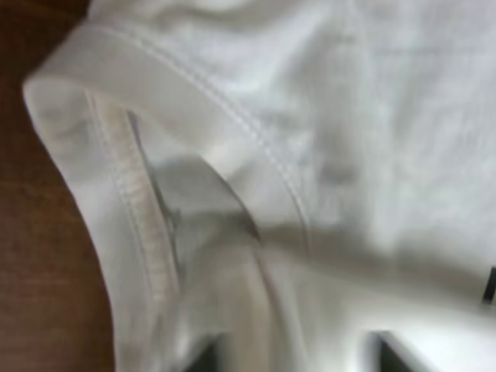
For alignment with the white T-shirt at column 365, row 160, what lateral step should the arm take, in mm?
Right: 24 mm
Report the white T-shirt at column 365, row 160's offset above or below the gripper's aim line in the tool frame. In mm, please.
Up: 23 mm
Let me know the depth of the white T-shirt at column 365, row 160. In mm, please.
149 mm
